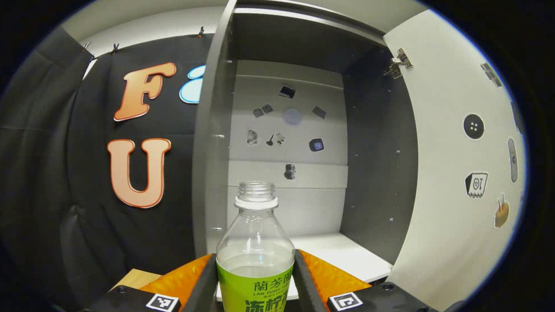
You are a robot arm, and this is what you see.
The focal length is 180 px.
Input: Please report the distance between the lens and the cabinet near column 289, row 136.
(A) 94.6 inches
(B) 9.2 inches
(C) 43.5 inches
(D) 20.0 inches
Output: (D) 20.0 inches
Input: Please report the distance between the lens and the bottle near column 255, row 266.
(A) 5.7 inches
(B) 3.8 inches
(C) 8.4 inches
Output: (B) 3.8 inches
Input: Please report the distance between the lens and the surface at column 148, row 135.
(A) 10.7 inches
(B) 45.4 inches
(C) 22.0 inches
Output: (C) 22.0 inches
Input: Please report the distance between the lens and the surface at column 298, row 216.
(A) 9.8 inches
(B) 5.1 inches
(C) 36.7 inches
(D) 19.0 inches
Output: (D) 19.0 inches
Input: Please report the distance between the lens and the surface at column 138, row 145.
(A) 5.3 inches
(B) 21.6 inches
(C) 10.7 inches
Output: (B) 21.6 inches
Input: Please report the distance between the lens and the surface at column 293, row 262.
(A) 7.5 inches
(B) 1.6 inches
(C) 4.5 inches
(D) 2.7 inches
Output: (C) 4.5 inches
